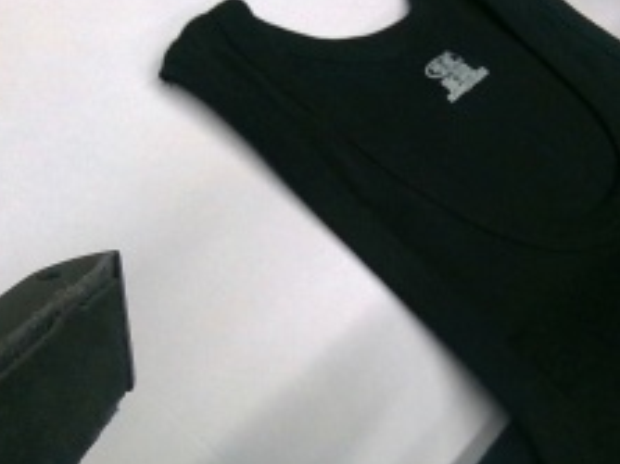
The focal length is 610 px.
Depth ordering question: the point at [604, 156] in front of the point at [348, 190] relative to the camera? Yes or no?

No

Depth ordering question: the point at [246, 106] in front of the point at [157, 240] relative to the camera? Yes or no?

No

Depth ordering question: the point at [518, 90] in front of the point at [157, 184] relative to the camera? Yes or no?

No

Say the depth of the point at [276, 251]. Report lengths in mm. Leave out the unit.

213

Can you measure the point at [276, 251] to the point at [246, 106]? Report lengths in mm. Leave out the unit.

66

